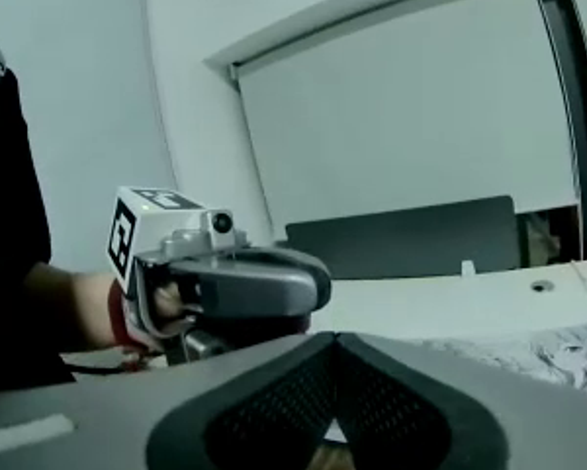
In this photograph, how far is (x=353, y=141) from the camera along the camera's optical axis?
1071mm

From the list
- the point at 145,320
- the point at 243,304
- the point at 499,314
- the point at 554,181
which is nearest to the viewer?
the point at 243,304

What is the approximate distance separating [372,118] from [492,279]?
69.0cm

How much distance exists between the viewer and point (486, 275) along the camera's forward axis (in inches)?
31.77

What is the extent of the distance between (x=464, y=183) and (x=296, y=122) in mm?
706

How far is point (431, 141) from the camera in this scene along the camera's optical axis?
923 mm

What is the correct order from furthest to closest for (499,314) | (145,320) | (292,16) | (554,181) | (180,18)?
(180,18) → (292,16) → (554,181) → (499,314) → (145,320)

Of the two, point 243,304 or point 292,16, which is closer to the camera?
point 243,304

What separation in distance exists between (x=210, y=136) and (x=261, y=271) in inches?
44.37

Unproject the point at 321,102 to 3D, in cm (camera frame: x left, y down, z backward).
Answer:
(-10.3, -51.7, -108.5)

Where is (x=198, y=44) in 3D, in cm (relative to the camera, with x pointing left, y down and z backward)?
(43.6, -80.4, -111.4)

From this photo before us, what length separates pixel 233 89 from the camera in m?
1.276

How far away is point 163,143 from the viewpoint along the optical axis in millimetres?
1012

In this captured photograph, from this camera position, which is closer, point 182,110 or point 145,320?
point 145,320

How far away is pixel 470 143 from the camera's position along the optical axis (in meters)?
0.856

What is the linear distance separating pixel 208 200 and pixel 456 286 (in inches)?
36.76

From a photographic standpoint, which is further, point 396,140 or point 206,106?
point 206,106

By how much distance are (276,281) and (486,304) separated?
74.7 centimetres

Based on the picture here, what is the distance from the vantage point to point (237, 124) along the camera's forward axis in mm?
1292

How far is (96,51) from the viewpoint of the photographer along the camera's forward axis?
2.600 feet

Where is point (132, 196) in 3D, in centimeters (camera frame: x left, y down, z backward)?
(13.5, -2.9, -23.7)

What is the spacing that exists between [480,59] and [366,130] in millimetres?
477

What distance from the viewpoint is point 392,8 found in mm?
830
